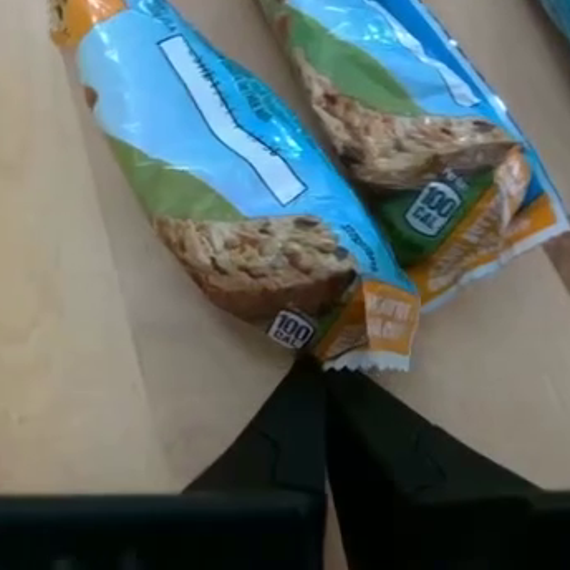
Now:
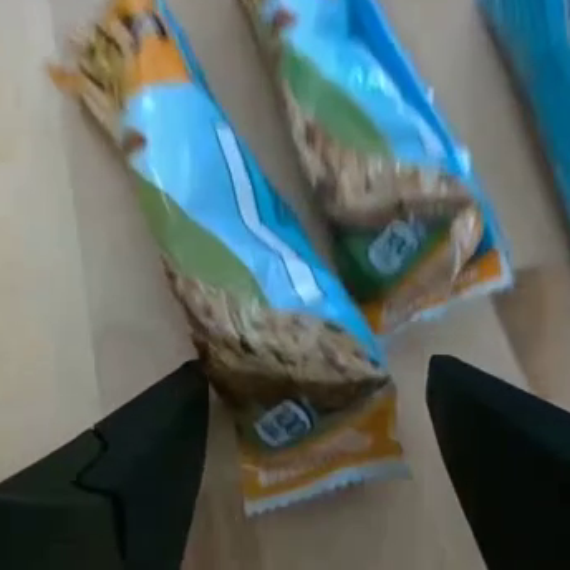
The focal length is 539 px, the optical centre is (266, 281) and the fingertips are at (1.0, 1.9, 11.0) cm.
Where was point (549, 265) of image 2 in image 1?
out of view
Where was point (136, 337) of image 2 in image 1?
[175, 330]
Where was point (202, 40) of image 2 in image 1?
[209, 22]
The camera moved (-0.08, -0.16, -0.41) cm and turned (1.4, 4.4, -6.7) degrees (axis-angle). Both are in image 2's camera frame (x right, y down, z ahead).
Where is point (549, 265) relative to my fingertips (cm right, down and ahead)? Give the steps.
Same point in image 1: out of view, so can't triangulate
Depth by eye ~ 11.3 cm
Right of the camera = (x - centre x) * depth / focal length = (549 - 266) * 11.3 / 539 = 5.9 cm
Down from the camera = (y - centre y) * depth / focal length = (265 - 281) * 11.3 / 539 = -0.3 cm
From the fingertips = (right, down, depth) - fingertips = (5.9, -0.3, 11.3) - (1.0, 1.9, 11.0) = (4.9, -2.2, 0.3) cm
Would closing now pinch that exact spot? no
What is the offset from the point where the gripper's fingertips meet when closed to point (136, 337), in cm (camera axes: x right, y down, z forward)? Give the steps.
Same point in image 1: (175, 330)
Lens distortion: small
Without the rotation = (175, 330) rotated by (-1.4, -4.4, 6.7) degrees = (126, 331)
Disparity in x = 126 - 136 = -10 px
Pixels from centre = 126 - 266 = -140 px
Depth = (focal length * move right - pixels from centre * move ahead) / disparity = (539 * (-0.08) - (-140) * (-0.41)) / (-10) = (-43.12 - 57.4) / (-10) = -100.52 / (-10) = 10.1 cm
Right of the camera = (x - centre x) * depth / focal length = (136 - 266) * 10.1 / 539 = -2.4 cm
Down from the camera = (y - centre y) * depth / focal length = (337 - 281) * 10.1 / 539 = 1.0 cm
From the fingertips = (right, down, depth) - fingertips = (-2.4, 1.0, 10.1) - (1.0, 1.9, 11.0) = (-3.4, -0.9, -0.9) cm
Would closing now pinch that exact spot? maybe
